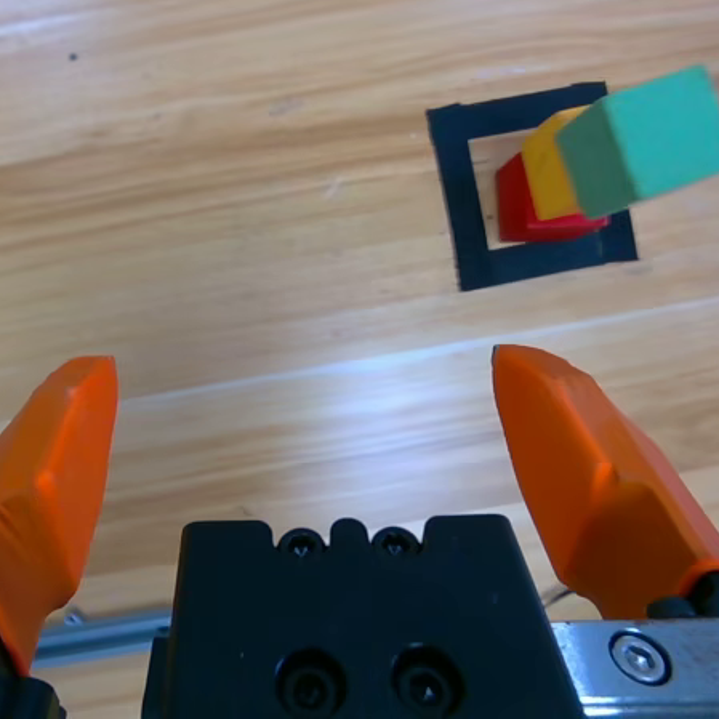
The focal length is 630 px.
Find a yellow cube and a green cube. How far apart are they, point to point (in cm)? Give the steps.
Yellow cube: pixel (551, 186), depth ≈ 30.4 cm
Green cube: pixel (650, 138), depth ≈ 23.9 cm
Offset across the image ≈ 1.0 cm
Depth offset = 30.4 - 23.9 = 6.5 cm
Distance = √(offset across the image² + depth offset²) = √(1.0² + 6.5²) = 6.6 cm
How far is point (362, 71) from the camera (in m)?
0.351
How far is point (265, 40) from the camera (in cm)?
35.2
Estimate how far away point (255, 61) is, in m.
0.352
